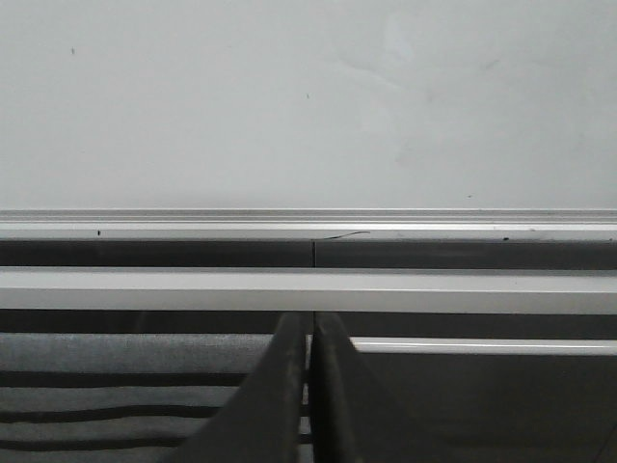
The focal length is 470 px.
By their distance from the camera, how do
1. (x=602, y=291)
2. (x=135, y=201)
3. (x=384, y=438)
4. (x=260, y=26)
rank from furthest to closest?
(x=602, y=291) > (x=135, y=201) > (x=260, y=26) > (x=384, y=438)

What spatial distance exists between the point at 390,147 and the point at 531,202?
0.255 ft

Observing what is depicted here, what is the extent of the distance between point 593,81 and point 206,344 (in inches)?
9.56

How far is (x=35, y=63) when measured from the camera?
7.66 inches

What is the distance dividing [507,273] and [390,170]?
0.318 feet

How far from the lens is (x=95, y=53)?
0.631 ft

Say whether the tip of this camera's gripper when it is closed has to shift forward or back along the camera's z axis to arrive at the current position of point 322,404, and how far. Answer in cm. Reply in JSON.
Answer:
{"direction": "back", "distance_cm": 3.3}

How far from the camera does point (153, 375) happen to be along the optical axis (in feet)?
1.00

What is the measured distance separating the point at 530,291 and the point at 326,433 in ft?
0.74

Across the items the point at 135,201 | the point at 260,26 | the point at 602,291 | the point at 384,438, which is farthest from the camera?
the point at 602,291

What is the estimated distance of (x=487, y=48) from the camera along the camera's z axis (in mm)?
190

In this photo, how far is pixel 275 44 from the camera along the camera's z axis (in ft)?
0.62

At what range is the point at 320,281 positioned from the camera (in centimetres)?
26.1

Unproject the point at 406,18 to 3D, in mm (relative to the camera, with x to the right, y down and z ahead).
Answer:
(37, -74, 184)

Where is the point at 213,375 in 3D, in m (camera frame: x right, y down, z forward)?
(-0.061, 0.105, 0.307)

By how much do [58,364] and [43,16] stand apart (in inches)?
8.29

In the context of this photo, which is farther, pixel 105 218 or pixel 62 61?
pixel 105 218

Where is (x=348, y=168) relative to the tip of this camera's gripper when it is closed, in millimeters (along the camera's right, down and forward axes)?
(19, -54, 105)

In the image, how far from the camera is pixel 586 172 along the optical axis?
8.80 inches

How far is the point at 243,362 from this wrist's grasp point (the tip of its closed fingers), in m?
0.20

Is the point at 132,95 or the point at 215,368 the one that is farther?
the point at 215,368

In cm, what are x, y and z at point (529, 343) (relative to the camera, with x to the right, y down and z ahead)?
(13.5, 8.0, 29.4)

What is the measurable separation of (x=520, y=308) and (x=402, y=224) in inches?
3.70

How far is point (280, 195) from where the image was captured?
0.756 ft

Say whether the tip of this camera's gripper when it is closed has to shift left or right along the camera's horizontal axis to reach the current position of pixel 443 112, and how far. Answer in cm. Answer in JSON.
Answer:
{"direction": "right", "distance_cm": 5.8}

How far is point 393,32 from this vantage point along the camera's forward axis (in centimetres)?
18.7

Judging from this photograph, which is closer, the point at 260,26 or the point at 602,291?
the point at 260,26
